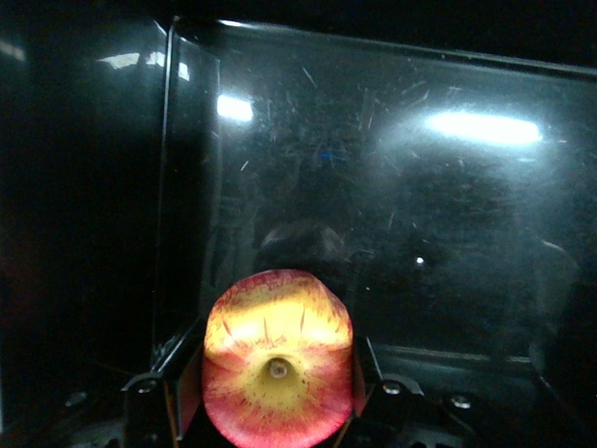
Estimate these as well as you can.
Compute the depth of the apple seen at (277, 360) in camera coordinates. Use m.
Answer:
Approx. 0.144 metres
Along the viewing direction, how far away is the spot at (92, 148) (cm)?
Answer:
Approx. 14.6 centimetres
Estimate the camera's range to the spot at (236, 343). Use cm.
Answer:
Approx. 13.8 centimetres
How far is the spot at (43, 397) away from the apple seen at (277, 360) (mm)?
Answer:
Approx. 96 millimetres
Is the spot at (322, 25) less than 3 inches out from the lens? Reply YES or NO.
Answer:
NO
